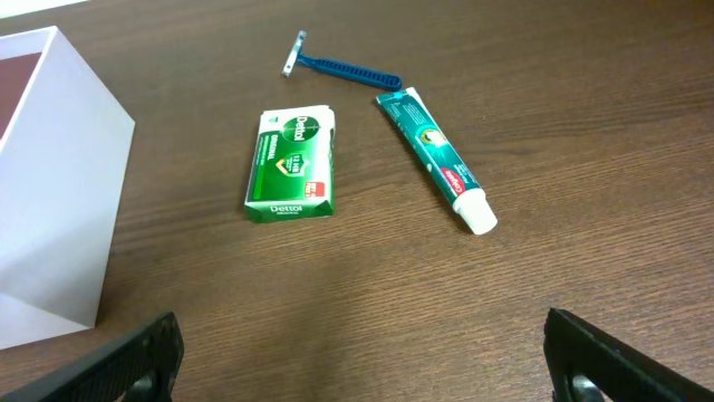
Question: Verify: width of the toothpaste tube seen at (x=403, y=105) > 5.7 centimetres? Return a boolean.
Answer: false

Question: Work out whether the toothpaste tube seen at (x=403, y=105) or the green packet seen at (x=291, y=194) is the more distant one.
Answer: toothpaste tube

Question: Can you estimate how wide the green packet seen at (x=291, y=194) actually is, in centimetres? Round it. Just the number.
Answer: 6

